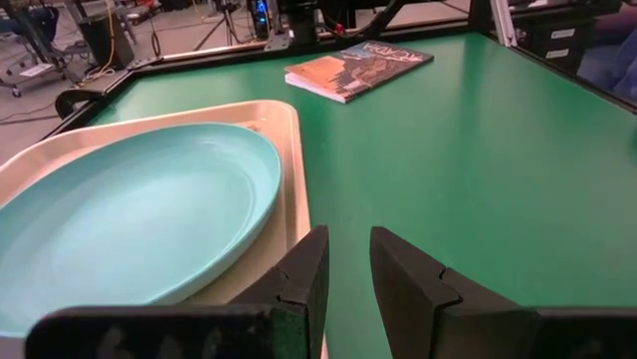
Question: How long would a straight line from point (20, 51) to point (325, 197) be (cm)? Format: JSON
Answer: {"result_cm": 539}

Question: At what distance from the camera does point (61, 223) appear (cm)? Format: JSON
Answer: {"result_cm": 34}

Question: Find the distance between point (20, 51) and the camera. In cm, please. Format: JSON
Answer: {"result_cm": 391}

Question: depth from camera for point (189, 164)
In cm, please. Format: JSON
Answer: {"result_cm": 40}

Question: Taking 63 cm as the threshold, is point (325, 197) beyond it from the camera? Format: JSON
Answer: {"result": false}

